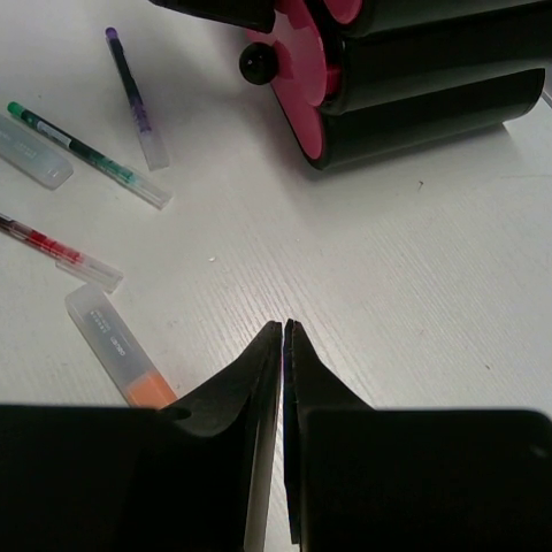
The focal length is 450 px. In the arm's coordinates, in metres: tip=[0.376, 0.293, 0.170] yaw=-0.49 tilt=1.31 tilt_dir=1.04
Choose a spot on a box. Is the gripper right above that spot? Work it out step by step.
Box: at (452, 68)
Where the gripper would land: (258, 403)
Gap right in the picture ≈ 0.106 m
Gap up in the picture ≈ 0.189 m
Picture right, in the arm's axes = (cos(yaw), sin(yaw)) = (cos(-0.49), sin(-0.49)) = (0.882, -0.471)
Picture up, in the arm's axes = (-sin(yaw), cos(yaw)) = (0.471, 0.882)
Move = gap right * picture right + gap up * picture up = 0.106 * (0.882, -0.471) + 0.189 * (0.471, 0.882) = (0.183, 0.117) m
Target = tip + move = (0.376, 0.293) + (0.183, 0.117) = (0.559, 0.410) m
Distance to move = sqrt(0.183^2 + 0.117^2) = 0.217 m
Lined up (within 0.02 m)? 0.217 >= 0.02, so no
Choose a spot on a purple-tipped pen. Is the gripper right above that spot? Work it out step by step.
Purple-tipped pen: at (133, 93)
Where the gripper would land: (258, 403)
Gap right in the picture ≈ -0.108 m
Gap up in the picture ≈ 0.232 m
Picture right, in the arm's axes = (cos(yaw), sin(yaw)) = (cos(-0.49), sin(-0.49)) = (0.882, -0.471)
Picture up, in the arm's axes = (-sin(yaw), cos(yaw)) = (0.471, 0.882)
Move = gap right * picture right + gap up * picture up = -0.108 * (0.882, -0.471) + 0.232 * (0.471, 0.882) = (0.014, 0.255) m
Target = tip + move = (0.376, 0.293) + (0.014, 0.255) = (0.390, 0.548) m
Distance to move = sqrt(0.014^2 + 0.255^2) = 0.255 m
Lined up (within 0.02 m)? 0.255 >= 0.02, so no
